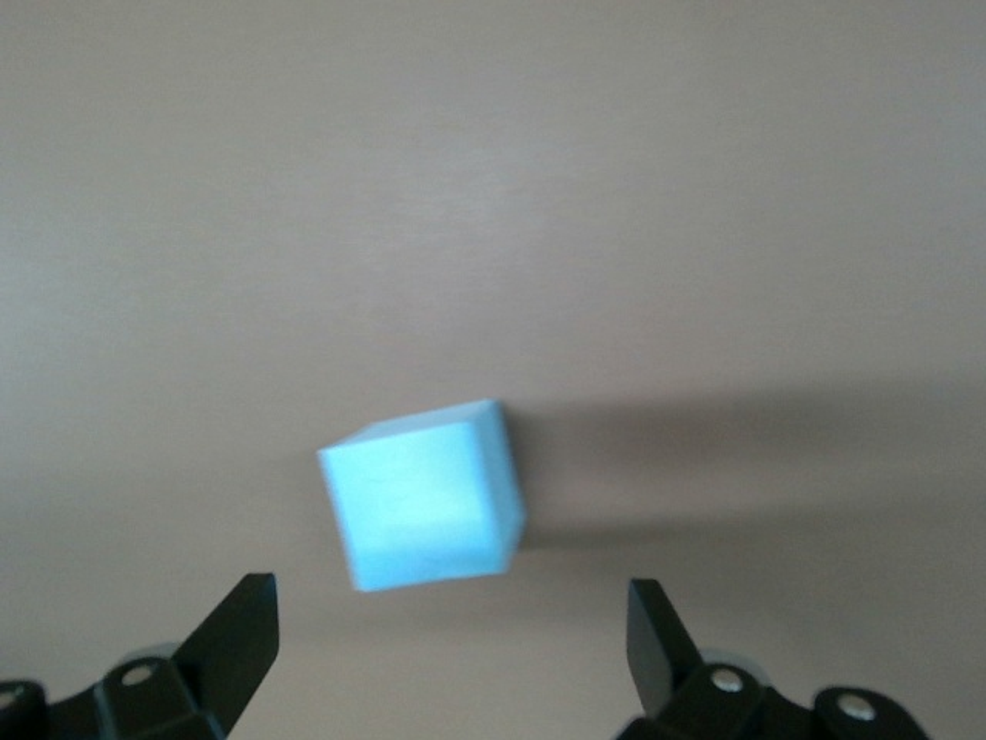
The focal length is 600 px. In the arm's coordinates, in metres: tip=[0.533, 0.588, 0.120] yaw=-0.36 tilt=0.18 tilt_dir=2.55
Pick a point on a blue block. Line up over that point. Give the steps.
Blue block: pixel (422, 484)
Going straight down, the gripper lands at: (493, 520)
Gap right in the image: about -0.026 m
Gap up in the image: about 0.013 m
Image right, in the arm's axes = (cos(yaw), sin(yaw)) = (cos(-0.36), sin(-0.36)) = (0.936, -0.352)
Image up, in the arm's axes = (-sin(yaw), cos(yaw)) = (0.352, 0.936)
Move = gap right * image right + gap up * image up = -0.026 * (0.936, -0.352) + 0.013 * (0.352, 0.936) = (-0.020, 0.021) m
Goal = tip + move = (0.533, 0.588) + (-0.020, 0.021) = (0.513, 0.609) m
Length of the move = sqrt((-0.020)^2 + 0.021^2) = 0.029 m
Lined up already (within 0.02 m)? 0.029 >= 0.02, so no
